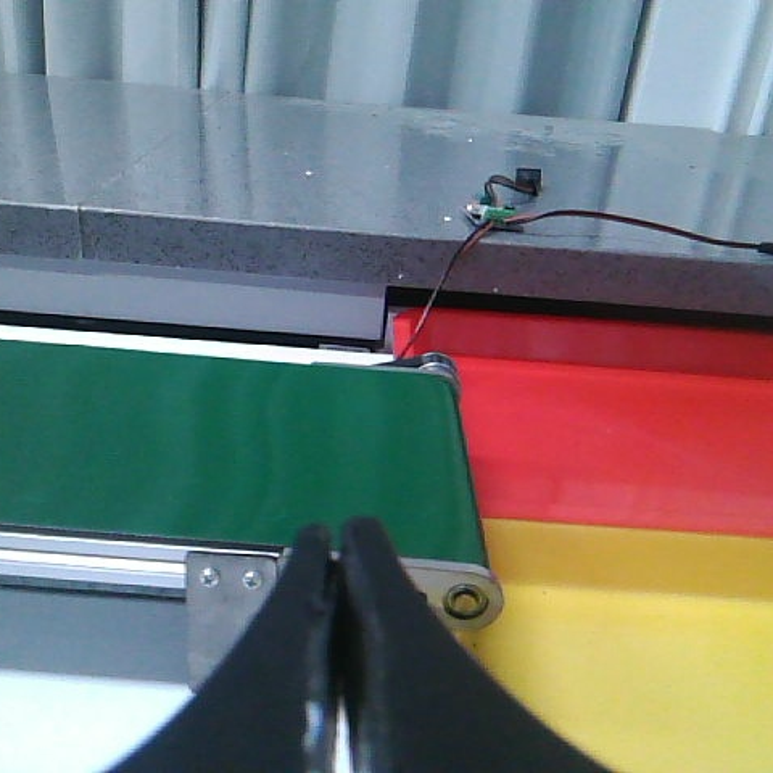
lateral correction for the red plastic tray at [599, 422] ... right
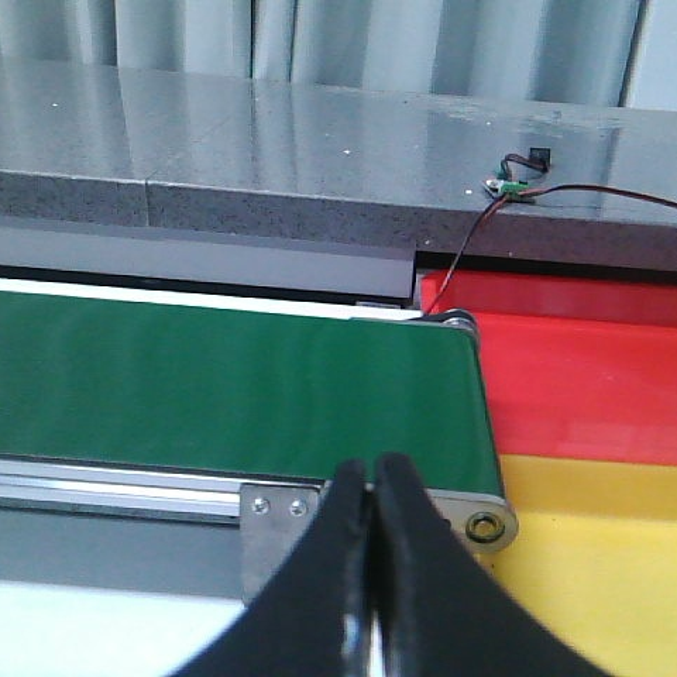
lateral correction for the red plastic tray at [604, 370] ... right
